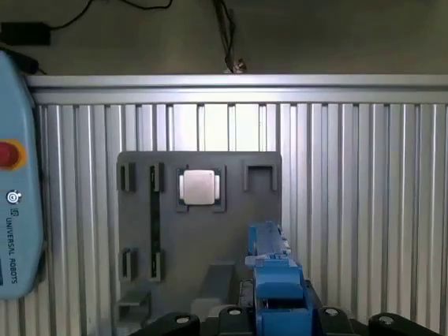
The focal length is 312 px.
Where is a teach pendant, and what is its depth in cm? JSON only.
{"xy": [16, 181], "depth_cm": 36.0}
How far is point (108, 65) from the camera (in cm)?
120.4
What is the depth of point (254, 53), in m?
1.205
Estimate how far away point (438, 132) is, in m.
0.400
